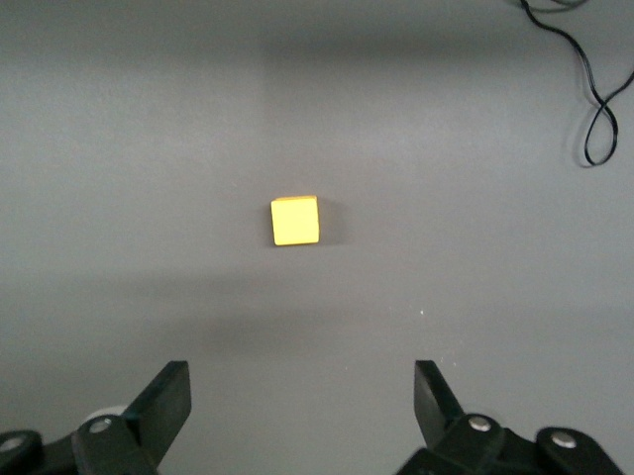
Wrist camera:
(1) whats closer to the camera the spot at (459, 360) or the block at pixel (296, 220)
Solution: The block at pixel (296, 220).
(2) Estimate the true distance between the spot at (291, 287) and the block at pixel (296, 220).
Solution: Around 10.9 centimeters.
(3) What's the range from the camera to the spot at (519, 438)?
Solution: Around 10.4 centimeters.
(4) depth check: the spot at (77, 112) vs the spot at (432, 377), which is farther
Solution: The spot at (77, 112).
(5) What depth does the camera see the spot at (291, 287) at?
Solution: Around 49.5 centimeters.
